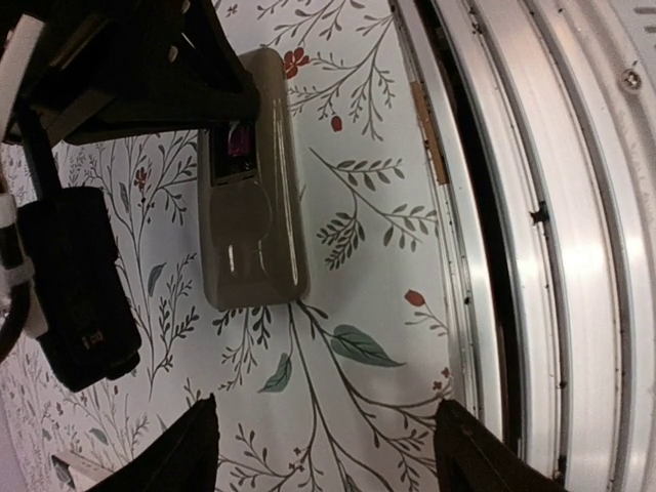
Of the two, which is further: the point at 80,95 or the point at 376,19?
the point at 376,19

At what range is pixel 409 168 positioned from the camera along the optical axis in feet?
0.472

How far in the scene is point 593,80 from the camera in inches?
4.31

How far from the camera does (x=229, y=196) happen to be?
0.152 m

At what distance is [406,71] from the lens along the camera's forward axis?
5.79 inches

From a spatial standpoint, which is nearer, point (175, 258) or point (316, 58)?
point (316, 58)

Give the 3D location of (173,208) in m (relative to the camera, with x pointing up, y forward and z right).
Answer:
(0.020, 0.200, -0.093)

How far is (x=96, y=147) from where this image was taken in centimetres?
25.2

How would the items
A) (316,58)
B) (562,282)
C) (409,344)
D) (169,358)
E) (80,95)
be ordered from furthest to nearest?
(169,358) > (316,58) > (409,344) > (562,282) > (80,95)

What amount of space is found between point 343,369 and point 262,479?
88mm

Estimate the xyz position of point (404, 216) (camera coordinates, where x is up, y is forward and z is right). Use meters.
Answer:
(0.010, 0.144, 0.033)

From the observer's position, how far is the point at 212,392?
0.588 ft

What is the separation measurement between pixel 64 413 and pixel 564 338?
0.424 m

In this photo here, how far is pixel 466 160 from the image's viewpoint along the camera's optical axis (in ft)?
0.448

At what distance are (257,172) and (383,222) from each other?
5.9 cm

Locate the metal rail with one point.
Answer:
(533,204)

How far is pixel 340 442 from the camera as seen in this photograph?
147 millimetres

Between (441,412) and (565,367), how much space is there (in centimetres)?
6.6
